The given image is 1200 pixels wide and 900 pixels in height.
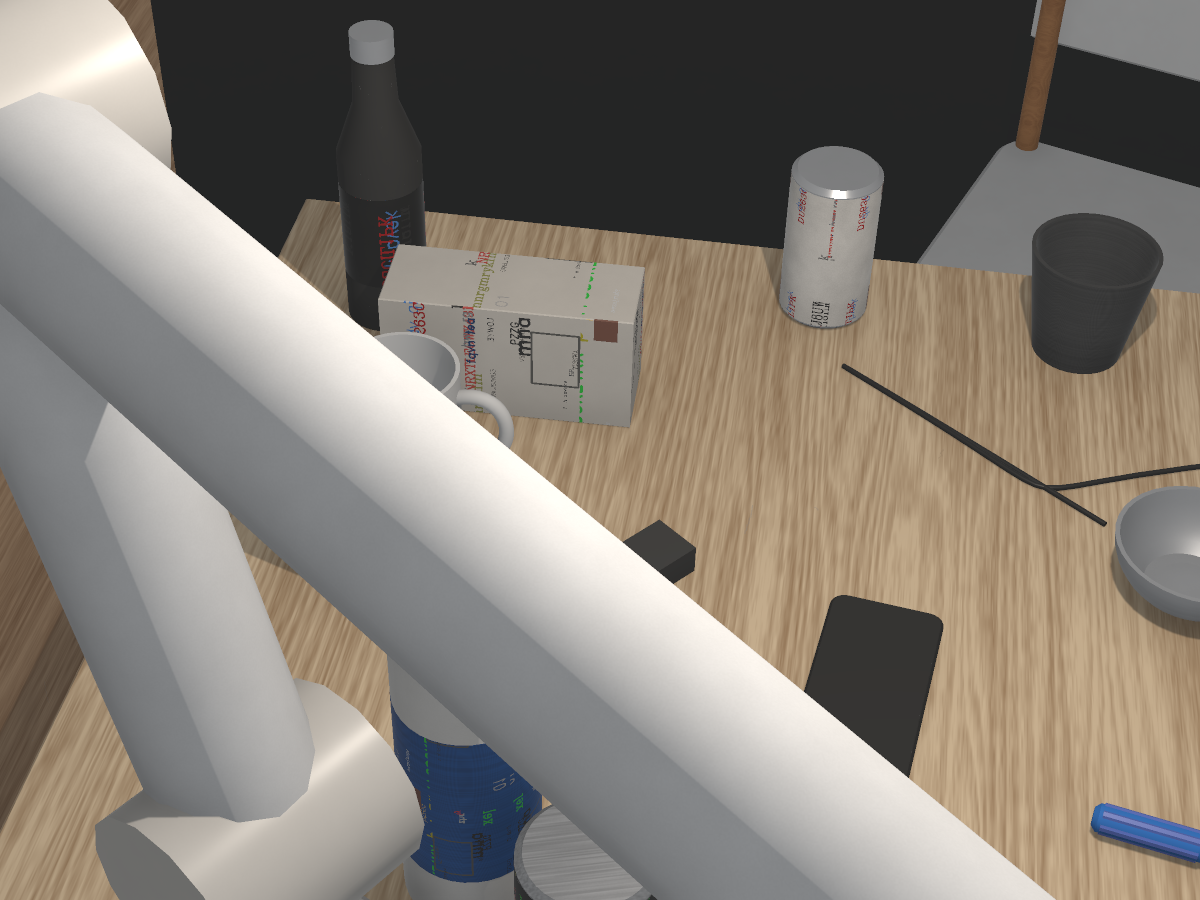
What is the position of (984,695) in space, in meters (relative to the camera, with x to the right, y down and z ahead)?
(0.232, 0.148, 1.175)

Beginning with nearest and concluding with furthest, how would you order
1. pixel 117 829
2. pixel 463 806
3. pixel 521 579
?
pixel 521 579
pixel 117 829
pixel 463 806

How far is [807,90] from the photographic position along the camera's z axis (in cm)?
341.2

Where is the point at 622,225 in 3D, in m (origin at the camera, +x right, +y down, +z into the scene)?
(0.036, -0.357, 3.091)

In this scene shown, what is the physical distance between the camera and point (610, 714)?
57.7 centimetres

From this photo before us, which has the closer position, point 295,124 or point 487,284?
point 487,284

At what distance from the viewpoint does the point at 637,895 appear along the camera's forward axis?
93.0 cm

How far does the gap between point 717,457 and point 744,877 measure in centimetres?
78.6

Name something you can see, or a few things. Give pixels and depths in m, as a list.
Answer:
- cup (1085, 311): 1.362 m
- box (526, 327): 1.309 m

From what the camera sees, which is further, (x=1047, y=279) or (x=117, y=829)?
(x=1047, y=279)

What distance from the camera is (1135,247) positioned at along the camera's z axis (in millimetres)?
1402

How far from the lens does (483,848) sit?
3.280ft

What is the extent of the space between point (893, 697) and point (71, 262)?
2.117ft

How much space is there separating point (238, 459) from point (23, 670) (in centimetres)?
81.6

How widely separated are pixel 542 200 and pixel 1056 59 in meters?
1.03

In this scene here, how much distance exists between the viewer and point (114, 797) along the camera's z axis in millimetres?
1105

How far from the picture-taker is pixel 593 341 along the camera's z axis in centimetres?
130.9

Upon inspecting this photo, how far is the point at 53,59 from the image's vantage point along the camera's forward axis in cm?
70.9
